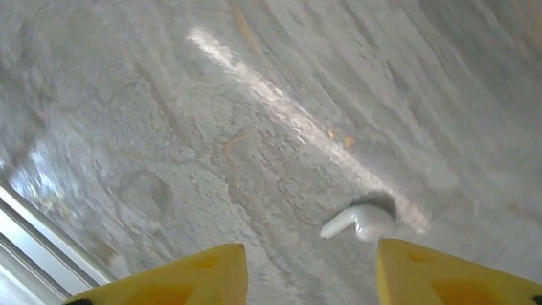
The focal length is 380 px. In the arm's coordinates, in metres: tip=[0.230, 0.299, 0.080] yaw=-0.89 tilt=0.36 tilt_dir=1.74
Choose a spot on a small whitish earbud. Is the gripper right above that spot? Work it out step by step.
Small whitish earbud: pixel (373, 222)
Where the gripper would land: (359, 162)
Gap right in the image ≈ 0.006 m
Gap up in the image ≈ -0.026 m
Image right, in the arm's axes = (cos(yaw), sin(yaw)) = (cos(-0.89), sin(-0.89)) = (0.629, -0.777)
Image up, in the arm's axes = (-sin(yaw), cos(yaw)) = (0.777, 0.629)
Move = gap right * image right + gap up * image up = 0.006 * (0.629, -0.777) + (-0.026) * (0.777, 0.629) = (-0.016, -0.021) m
New position = tip + move = (0.230, 0.299) + (-0.016, -0.021) = (0.214, 0.278) m
Length of the move = sqrt((-0.016)^2 + (-0.021)^2) = 0.026 m
Lined up (within 0.02 m)? 0.026 >= 0.02, so no
